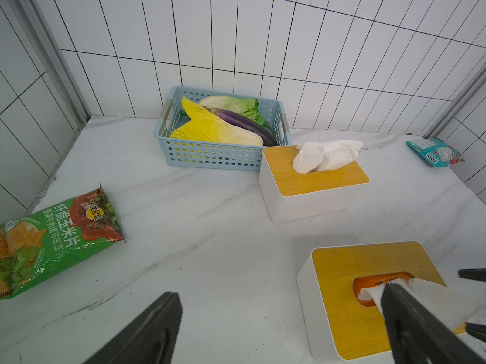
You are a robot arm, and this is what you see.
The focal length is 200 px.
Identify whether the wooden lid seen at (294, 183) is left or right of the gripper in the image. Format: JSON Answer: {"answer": "right"}
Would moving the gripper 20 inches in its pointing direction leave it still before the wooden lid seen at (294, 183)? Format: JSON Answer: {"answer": false}
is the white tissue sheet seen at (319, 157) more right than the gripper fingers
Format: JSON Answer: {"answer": true}
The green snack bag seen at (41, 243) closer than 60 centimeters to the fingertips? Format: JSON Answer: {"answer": true}
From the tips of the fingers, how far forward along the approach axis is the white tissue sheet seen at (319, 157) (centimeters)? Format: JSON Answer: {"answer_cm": 29.9}
